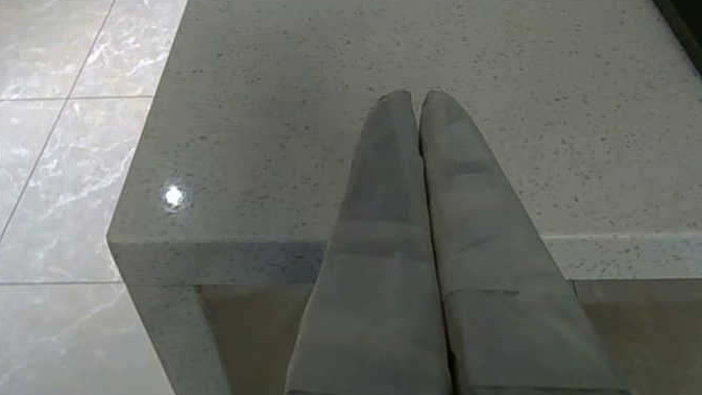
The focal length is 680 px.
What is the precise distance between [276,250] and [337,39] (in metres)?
0.198

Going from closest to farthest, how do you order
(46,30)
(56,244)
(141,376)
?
(141,376) → (56,244) → (46,30)

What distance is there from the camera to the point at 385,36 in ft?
1.659

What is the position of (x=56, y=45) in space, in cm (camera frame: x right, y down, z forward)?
(-90.1, -46.8, 205.9)

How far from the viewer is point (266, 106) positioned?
17.76 inches

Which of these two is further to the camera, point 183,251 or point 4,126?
point 4,126

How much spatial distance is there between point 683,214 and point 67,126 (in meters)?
1.699

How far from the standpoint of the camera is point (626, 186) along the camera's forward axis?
39.5 centimetres

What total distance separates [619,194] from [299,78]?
0.726 feet

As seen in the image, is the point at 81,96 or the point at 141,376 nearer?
the point at 141,376

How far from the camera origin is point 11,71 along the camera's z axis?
197.3cm

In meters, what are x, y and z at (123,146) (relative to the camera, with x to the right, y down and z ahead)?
(-0.573, -0.131, 1.715)

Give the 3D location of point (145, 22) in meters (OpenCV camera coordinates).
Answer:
(-0.657, -0.563, 2.148)

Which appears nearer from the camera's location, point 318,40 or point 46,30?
point 318,40

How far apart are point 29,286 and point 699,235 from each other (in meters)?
1.368

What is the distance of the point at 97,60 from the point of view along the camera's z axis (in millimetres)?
1997

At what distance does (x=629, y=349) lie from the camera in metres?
1.285

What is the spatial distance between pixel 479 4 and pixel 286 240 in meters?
0.274

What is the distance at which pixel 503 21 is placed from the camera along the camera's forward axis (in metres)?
0.515

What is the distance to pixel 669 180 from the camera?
1.303 ft

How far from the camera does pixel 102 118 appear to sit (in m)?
1.802

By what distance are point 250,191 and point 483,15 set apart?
247 mm

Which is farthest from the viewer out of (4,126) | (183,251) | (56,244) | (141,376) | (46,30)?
(46,30)
